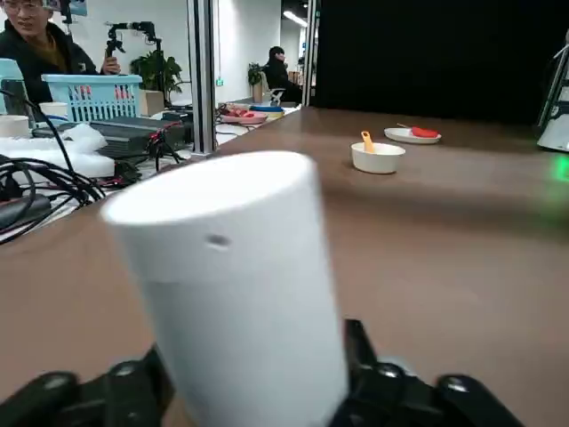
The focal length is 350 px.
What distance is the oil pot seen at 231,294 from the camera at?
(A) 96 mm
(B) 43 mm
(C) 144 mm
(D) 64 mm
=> A
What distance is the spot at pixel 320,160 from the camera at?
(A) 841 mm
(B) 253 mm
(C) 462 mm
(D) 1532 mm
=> A
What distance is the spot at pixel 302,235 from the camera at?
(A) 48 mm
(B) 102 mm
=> B
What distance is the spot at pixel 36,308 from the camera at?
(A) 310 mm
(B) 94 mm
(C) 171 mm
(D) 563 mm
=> A
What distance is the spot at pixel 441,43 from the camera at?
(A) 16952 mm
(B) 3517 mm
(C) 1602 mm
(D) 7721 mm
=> C
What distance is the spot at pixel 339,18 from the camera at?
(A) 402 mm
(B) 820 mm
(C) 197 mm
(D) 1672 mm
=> D
